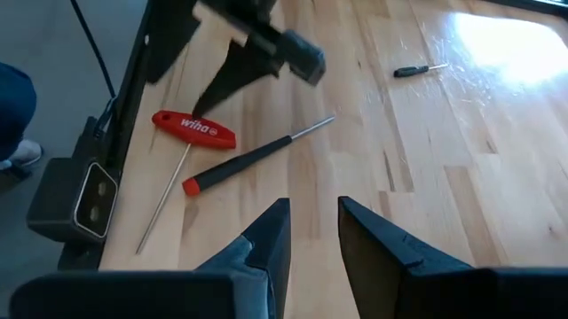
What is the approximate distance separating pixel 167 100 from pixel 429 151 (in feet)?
0.934

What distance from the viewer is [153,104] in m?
0.274

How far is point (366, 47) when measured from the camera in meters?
0.388

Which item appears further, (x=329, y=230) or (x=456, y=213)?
(x=456, y=213)

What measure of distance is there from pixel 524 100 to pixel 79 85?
1.269 m

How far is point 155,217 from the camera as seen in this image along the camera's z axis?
225 mm

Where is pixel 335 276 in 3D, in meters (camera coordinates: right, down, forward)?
(0.038, 0.095, 0.234)

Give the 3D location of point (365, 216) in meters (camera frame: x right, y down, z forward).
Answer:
(0.023, 0.017, 0.086)

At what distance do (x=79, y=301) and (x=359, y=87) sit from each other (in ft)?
1.140

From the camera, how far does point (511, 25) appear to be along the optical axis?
20.03 inches

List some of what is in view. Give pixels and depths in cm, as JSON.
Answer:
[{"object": "red T-handled hex key", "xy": [193, 130], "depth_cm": 25.5}, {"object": "red cap", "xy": [191, 187], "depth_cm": 23.2}]

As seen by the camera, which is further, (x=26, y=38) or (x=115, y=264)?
(x=26, y=38)

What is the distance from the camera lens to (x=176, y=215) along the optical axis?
0.753ft

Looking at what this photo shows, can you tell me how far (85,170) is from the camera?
17.8 centimetres

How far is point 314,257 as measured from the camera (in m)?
0.238

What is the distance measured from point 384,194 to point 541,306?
253 mm

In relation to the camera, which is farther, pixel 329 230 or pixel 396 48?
pixel 396 48

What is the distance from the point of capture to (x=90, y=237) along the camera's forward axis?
183 millimetres
